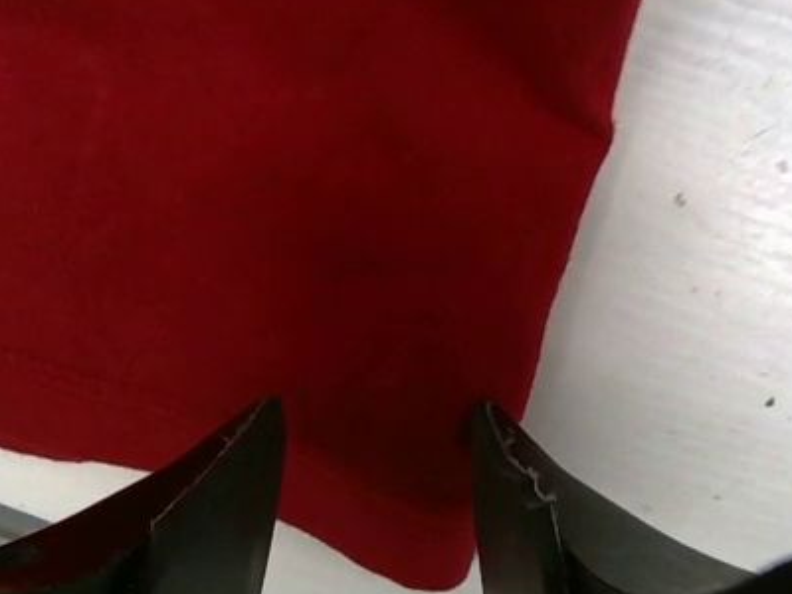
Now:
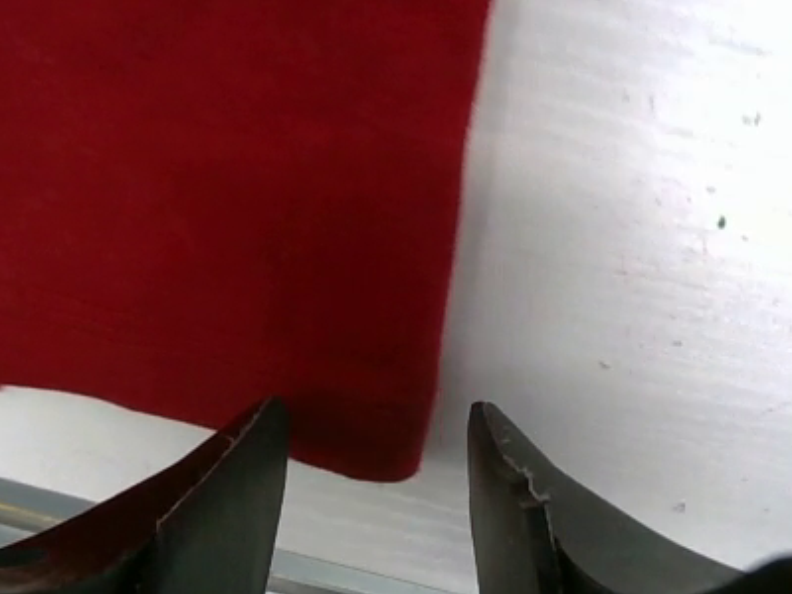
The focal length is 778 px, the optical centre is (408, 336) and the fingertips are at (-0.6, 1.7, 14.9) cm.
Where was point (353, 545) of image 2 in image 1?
out of view
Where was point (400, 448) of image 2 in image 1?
[448, 563]
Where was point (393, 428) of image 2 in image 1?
[443, 542]
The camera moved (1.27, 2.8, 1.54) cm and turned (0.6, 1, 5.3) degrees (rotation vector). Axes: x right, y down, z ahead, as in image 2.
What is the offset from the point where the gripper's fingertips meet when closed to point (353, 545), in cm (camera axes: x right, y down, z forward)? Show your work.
Same point in image 1: out of view, so can't triangulate
Estimated depth ≈ 18.4 cm
Right of the camera = (x − centre x) × depth / focal length = (353 − 408) × 18.4 / 778 = -1.3 cm
Down from the camera = (y − centre y) × depth / focal length = (545 − 336) × 18.4 / 778 = 4.9 cm
Offset = (right, down, depth) − fingertips = (-1.3, 4.9, 18.4) − (-0.6, 1.7, 14.9) = (-0.7, 3.2, 3.5) cm
If I closed now, would that point be between the fingertips? no
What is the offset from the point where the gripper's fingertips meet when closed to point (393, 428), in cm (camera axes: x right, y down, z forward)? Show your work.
Same point in image 1: (443, 542)
Lens distortion: small
Corrected for the turn = (443, 542) rotated by (-0.6, -1, -5.3) degrees = (449, 547)
Parallax in y = 547 − 428 = 119 px
Pixels from centre = 547 − 336 = 211 px
Depth = (focal length × move down − pixels from centre × move ahead) / parallax = (778 × 2.8 − 211 × 1.54) / 119 = (2178.4 − 324.94) / 119 = 1853.46 / 119 = 15.6 cm
Right of the camera = (x − centre x) × depth / focal length = (393 − 408) × 15.6 / 778 = -0.3 cm
Down from the camera = (y − centre y) × depth / focal length = (428 − 336) × 15.6 / 778 = 1.8 cm
Offset = (right, down, depth) − fingertips = (-0.3, 1.8, 15.6) − (-0.6, 1.7, 14.9) = (0.3, 0.1, 0.7) cm
If I closed now, would that point be between the fingertips? yes
